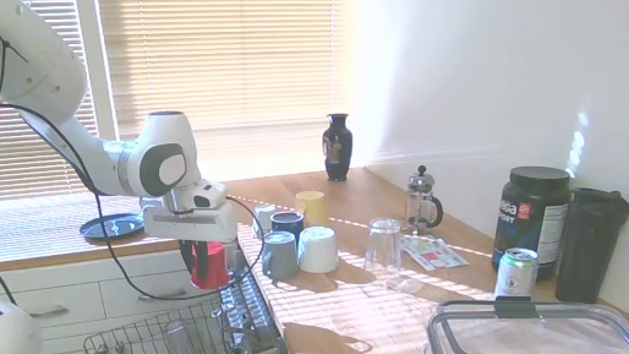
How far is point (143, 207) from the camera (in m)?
0.969
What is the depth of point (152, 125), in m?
0.826
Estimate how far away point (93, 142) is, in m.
0.828
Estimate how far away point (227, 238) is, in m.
0.928
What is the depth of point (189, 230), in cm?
95.4
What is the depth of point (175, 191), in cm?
89.0
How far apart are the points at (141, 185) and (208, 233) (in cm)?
19.2
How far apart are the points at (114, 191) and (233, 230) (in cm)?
23.4
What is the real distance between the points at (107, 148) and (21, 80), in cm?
24.7
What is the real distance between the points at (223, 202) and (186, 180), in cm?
8.4
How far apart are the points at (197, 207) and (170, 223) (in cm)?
9.2
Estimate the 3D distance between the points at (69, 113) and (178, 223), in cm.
35.0
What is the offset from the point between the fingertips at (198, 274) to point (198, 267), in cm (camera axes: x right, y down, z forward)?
0.3, -1.7, -2.7
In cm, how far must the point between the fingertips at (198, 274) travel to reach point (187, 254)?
5.9
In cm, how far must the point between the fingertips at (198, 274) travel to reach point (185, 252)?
6.2
